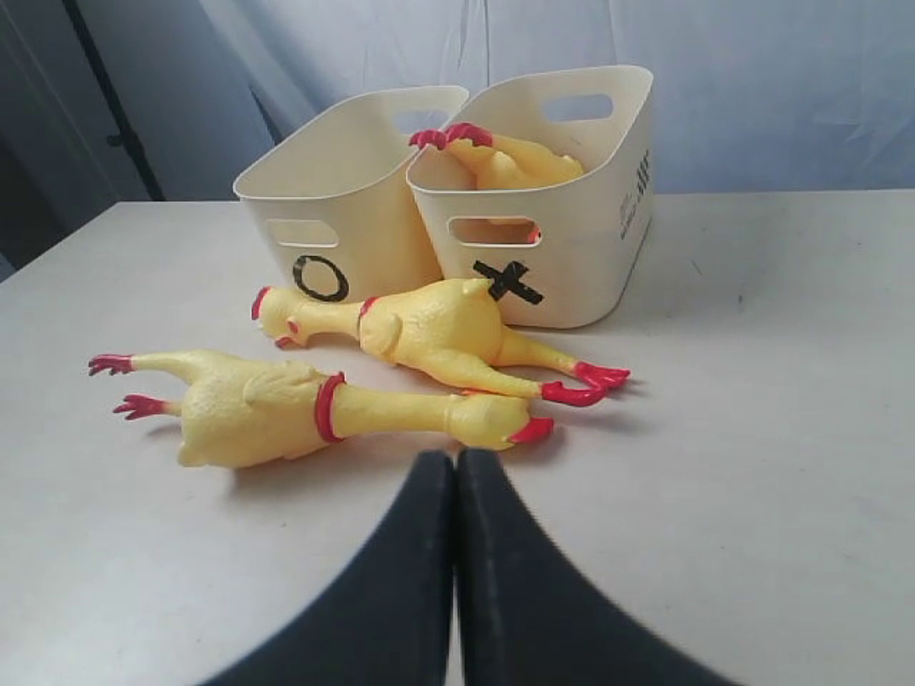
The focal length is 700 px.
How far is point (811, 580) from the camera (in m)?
0.384
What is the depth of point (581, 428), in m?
0.513
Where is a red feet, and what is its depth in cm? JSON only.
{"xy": [140, 406], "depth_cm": 60.5}
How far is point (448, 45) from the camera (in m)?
0.914
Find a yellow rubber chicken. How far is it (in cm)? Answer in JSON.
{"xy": [249, 413], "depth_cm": 50.4}
